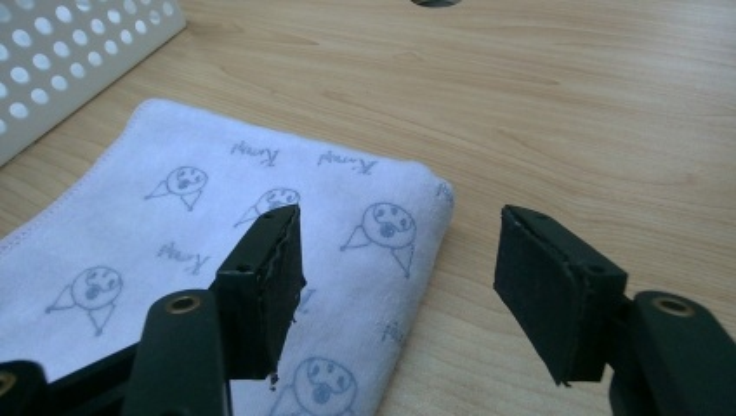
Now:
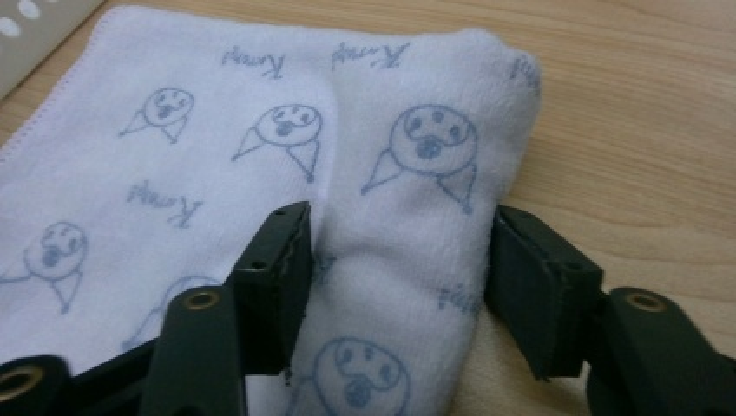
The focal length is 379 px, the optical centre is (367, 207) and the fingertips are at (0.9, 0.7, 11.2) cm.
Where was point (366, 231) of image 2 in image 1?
[342, 278]
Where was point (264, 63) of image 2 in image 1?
[263, 154]
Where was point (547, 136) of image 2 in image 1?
[459, 226]
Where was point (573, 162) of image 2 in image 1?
[473, 245]
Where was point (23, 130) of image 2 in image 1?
[70, 191]
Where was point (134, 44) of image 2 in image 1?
[163, 129]
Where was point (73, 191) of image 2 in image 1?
[109, 241]
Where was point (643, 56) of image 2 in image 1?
[523, 176]
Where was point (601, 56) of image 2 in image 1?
[499, 173]
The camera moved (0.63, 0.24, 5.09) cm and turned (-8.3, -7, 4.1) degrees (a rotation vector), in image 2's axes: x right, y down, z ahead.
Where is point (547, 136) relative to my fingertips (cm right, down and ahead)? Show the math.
Match in image 1: (459, 226)
Lens distortion: small
With the camera's turn undone = (459, 226) rotated by (8.3, 7, -4.1) degrees = (510, 162)
Shift in x = 510 - 547 = -37 px
Pixels from centre = 510 - 367 = 143 px
Depth = (focal length * move right - pixels from centre * move ahead) / shift = (379 * 0.63 - 143 * 5.09) / (-37) = (238.77 - 727.87) / (-37) = -489.1 / (-37) = 13.2 cm
Right of the camera = (x - centre x) * depth / focal length = (547 - 367) * 13.2 / 379 = 6.3 cm
Down from the camera = (y - centre y) * depth / focal length = (136 - 207) * 13.2 / 379 = -2.5 cm
Offset = (right, down, depth) - fingertips = (6.3, -2.5, 13.2) - (0.9, 0.7, 11.2) = (5.4, -3.2, 2.0) cm
Between the fingers? no
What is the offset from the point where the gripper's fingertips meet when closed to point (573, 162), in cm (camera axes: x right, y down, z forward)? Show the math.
Match in image 1: (473, 245)
Lens distortion: small
With the camera's turn undone = (473, 245) rotated by (8.3, 7, -4.1) degrees = (525, 181)
Shift in x = 525 - 573 = -48 px
Pixels from centre = 525 - 367 = 158 px
Depth = (focal length * move right - pixels from centre * move ahead) / shift = (379 * 0.63 - 158 * 5.09) / (-48) = (238.77 - 804.22) / (-48) = -565.45 / (-48) = 11.8 cm
Right of the camera = (x - centre x) * depth / focal length = (573 - 367) * 11.8 / 379 = 6.4 cm
Down from the camera = (y - centre y) * depth / focal length = (162 - 207) * 11.8 / 379 = -1.4 cm
Offset = (right, down, depth) - fingertips = (6.4, -1.4, 11.8) - (0.9, 0.7, 11.2) = (5.5, -2.1, 0.6) cm
Between the fingers? no
